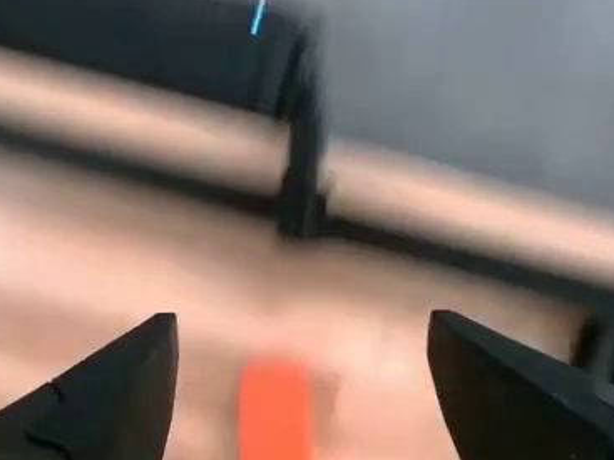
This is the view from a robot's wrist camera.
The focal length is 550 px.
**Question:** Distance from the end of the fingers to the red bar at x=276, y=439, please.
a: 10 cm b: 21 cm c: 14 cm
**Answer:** c

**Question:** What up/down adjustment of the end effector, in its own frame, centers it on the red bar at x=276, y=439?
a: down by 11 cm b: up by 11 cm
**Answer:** a

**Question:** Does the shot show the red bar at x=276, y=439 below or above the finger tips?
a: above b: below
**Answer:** b

